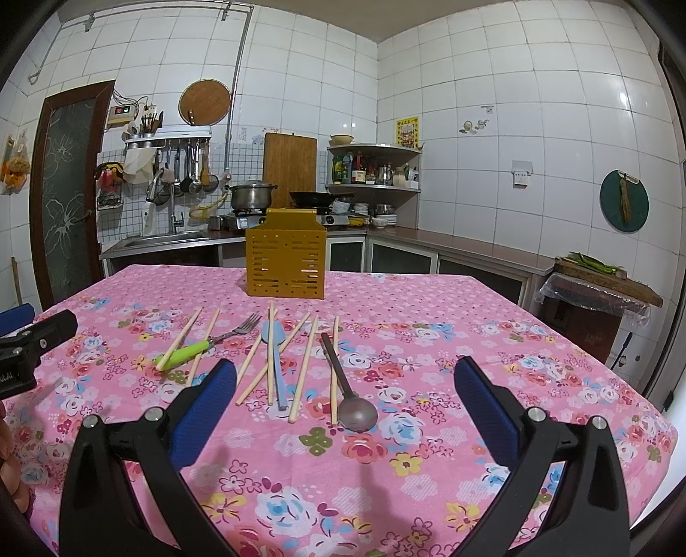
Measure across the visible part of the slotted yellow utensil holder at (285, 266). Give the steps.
Physical size ≈ 15.3 cm
Opposite edges: (246, 252), (326, 254)
Apparent size = √((326 - 246)² + (254 - 252)²) = 80 px
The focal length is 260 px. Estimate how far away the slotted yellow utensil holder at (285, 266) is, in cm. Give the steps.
Distance = focal length · physical size / apparent size = 260 · 15.3 / 80 = 49.7 cm
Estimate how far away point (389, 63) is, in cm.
186.3
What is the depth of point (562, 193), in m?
1.073
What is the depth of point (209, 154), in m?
1.412
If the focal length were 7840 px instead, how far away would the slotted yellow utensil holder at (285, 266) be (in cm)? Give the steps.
Distance = focal length · physical size / apparent size = 7840 · 15.3 / 80 = 1499.4 cm
